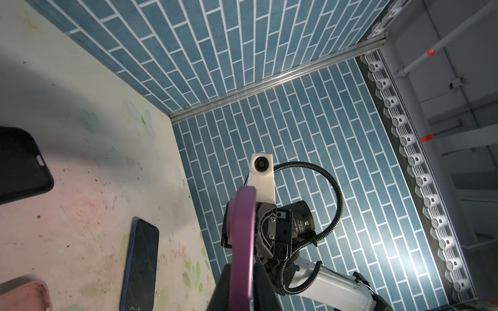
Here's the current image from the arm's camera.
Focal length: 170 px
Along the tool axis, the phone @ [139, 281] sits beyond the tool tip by thirteen centimetres.
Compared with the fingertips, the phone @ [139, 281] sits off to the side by eighteen centimetres to the left.
